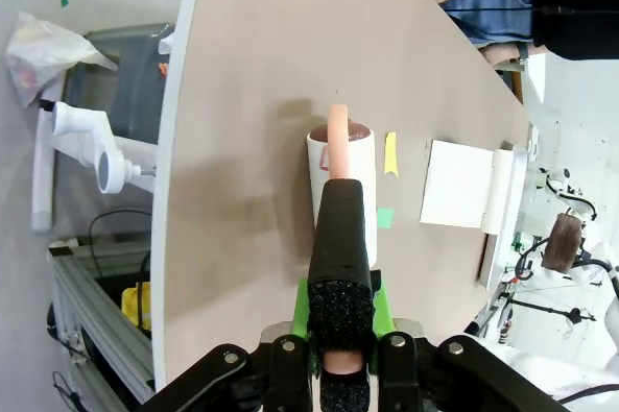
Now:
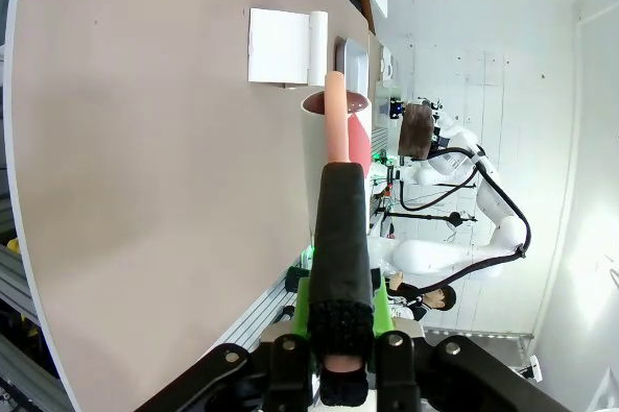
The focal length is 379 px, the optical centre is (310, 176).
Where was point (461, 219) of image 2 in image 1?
[581, 317]
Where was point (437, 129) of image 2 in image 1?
[582, 240]
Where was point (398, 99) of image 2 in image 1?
[541, 184]
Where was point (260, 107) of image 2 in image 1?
[425, 244]
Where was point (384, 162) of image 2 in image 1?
[518, 248]
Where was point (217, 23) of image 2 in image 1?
[399, 165]
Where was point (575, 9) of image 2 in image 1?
out of view
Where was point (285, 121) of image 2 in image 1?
[444, 250]
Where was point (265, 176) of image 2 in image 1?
[415, 312]
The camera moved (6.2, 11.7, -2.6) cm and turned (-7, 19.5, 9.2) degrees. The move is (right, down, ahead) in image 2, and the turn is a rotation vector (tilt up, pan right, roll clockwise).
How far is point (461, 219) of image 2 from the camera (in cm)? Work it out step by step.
Same point in image 1: (581, 317)
Lens distortion: too large to triangulate
Depth by eye ≈ 266.0 cm
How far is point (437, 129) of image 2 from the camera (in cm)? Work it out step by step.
Same point in image 1: (582, 240)
Lens distortion: too large to triangulate
Depth by eye ≈ 126.2 cm
